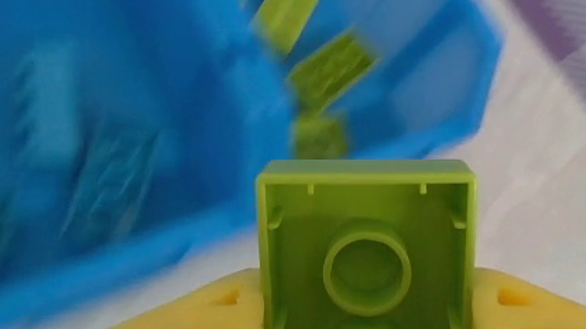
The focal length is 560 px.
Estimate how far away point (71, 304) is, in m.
0.24
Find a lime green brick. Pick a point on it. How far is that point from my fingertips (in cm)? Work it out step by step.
Where the fingertips would meet: pixel (369, 303), depth ≈ 9.3 cm
Lime green brick: pixel (365, 239), depth ≈ 7.9 cm
Ahead = object depth - fingertip depth = 7.9 - 9.3 = -1.4 cm
Right of the fingertips ≈ -0.1 cm
Down from the fingertips ≈ -1.5 cm
Straight-line distance = √(ahead² + right² + down²) = √((-1.4)² + (-0.1)² + (-1.5)²) = 2.1 cm
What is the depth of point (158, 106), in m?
0.33
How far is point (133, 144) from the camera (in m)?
0.30
